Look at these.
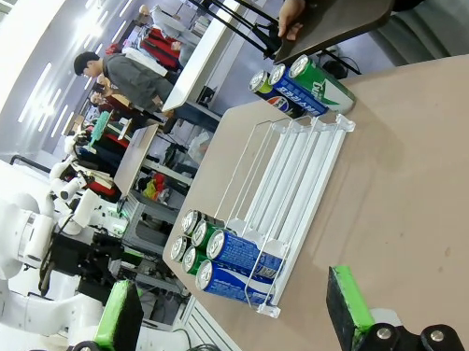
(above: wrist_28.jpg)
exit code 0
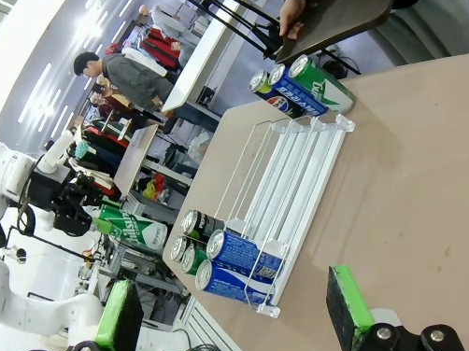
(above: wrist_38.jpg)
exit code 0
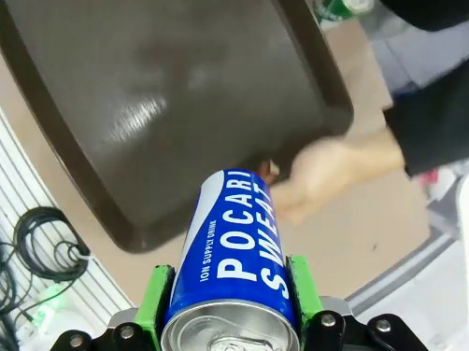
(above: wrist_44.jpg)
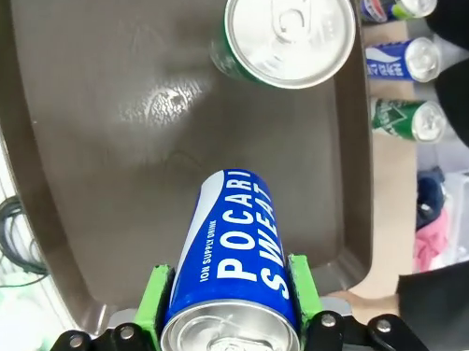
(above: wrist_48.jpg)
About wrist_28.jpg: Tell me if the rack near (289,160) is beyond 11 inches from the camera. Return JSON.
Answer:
{"result": true}
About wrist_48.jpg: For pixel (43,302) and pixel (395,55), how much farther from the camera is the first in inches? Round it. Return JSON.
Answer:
{"result_in": 12}
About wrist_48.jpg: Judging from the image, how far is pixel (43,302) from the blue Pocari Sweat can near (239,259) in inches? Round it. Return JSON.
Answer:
{"result_in": 29}
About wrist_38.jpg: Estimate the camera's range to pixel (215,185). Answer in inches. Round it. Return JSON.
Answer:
{"result_in": 40}
